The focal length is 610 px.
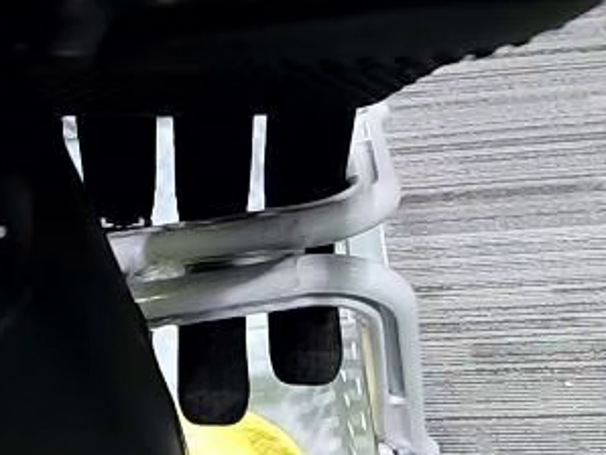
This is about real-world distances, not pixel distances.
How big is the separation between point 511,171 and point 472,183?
49 mm

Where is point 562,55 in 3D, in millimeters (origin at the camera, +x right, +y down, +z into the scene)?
(330, -221, 948)

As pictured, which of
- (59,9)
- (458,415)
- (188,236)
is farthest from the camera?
(458,415)

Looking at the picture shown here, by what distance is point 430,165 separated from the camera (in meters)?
0.832

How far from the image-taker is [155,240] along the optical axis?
100 millimetres

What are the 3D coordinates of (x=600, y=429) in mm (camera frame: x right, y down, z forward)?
(282, 200, 655)

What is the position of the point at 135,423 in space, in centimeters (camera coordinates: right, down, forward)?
(-2.0, 2.4, 7.2)

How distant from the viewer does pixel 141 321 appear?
0.075m

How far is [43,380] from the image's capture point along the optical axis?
0.058 meters

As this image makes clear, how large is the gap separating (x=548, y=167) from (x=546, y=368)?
26.7 cm

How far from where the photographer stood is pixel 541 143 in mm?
860

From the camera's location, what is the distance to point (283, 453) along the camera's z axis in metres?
0.394

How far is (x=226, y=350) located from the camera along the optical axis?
11.9 cm

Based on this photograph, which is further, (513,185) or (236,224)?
(513,185)

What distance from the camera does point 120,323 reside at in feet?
0.221

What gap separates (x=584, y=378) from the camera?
685 mm

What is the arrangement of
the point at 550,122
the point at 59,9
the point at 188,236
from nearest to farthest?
the point at 59,9
the point at 188,236
the point at 550,122

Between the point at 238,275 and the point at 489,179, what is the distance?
75.6 centimetres

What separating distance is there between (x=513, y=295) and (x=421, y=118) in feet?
0.879

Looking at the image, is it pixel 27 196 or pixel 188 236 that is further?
pixel 188 236

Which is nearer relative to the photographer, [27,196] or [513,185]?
[27,196]

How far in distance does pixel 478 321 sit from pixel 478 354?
39 millimetres

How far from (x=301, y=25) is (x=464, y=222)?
2.471ft
